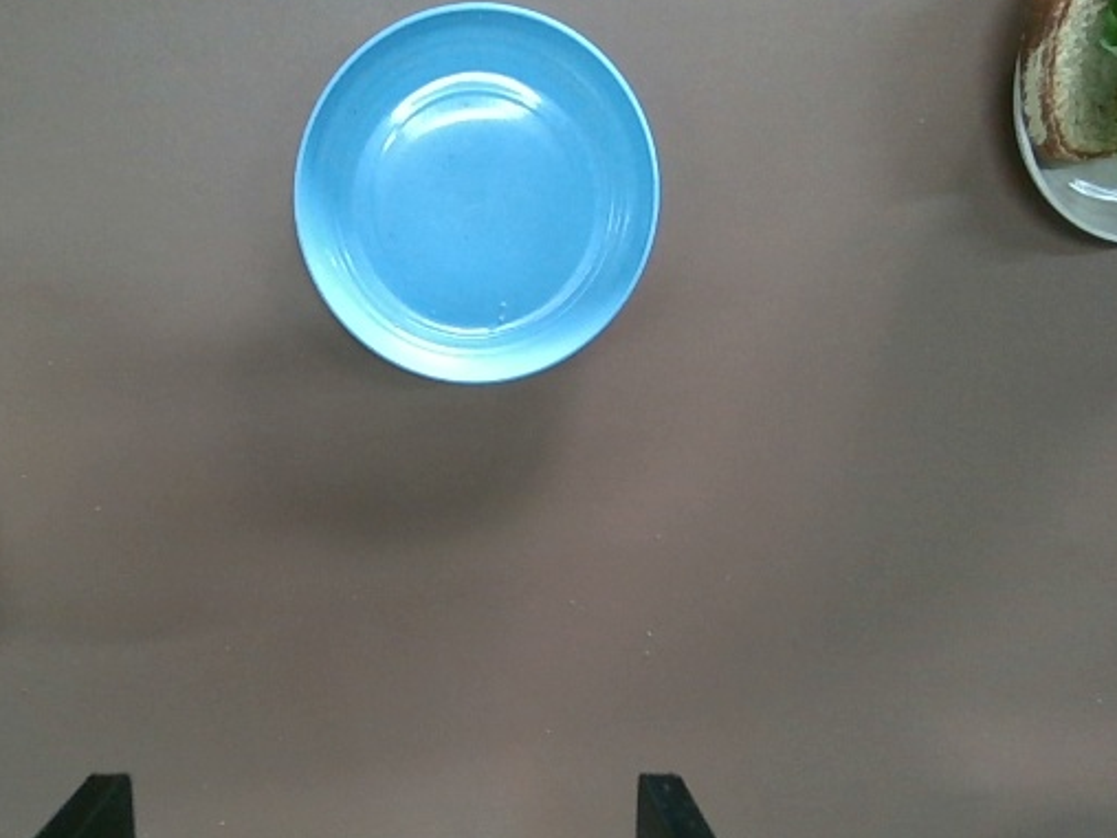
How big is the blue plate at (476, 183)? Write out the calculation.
Real size ≈ 19.6 cm
Opposite edges: (477, 5), (477, 381)
Size in pixels = 381 - 5 = 376 px
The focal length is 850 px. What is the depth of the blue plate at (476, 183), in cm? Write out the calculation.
Depth = focal length × real size / size in pixels = 850 × 19.6 / 376 = 44.3 cm
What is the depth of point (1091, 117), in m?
0.448
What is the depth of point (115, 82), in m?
0.453
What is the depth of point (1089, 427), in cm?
55.3
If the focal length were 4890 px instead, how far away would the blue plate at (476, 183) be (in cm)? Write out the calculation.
Depth = focal length × real size / size in pixels = 4890 × 19.6 / 376 = 254.9 cm
